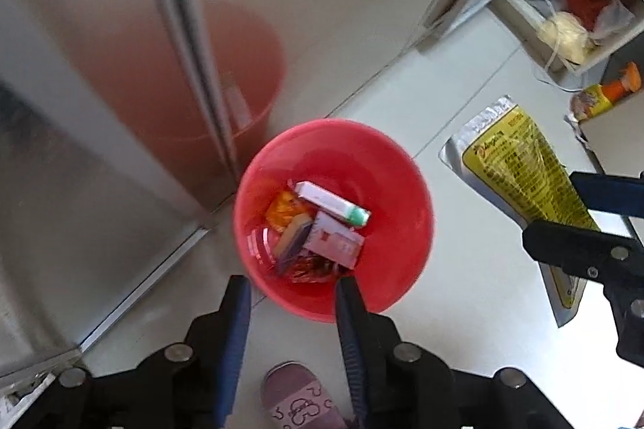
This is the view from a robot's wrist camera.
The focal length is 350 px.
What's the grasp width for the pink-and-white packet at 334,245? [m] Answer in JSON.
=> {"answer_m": 0.05}
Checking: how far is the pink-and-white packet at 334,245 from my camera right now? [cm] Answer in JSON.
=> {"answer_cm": 50}
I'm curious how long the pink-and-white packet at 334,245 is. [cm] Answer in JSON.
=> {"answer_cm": 8}
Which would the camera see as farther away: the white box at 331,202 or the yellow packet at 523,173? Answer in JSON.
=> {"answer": "white box"}
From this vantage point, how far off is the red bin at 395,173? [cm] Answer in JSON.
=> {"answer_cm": 40}
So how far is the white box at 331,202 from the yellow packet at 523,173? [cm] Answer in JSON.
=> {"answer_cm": 37}
